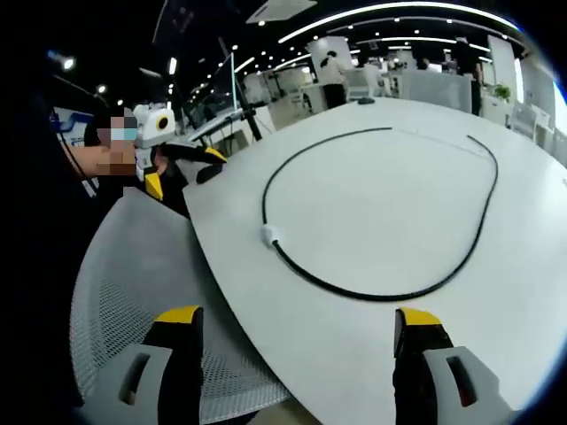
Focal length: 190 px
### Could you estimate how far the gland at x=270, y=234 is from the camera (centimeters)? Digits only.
26.2

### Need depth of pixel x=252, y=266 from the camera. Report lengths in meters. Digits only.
0.236

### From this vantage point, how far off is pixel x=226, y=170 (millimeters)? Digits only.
550

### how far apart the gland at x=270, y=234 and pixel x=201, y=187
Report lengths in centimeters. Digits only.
37.1

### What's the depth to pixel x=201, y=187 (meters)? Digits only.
0.516

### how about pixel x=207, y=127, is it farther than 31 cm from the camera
Yep.

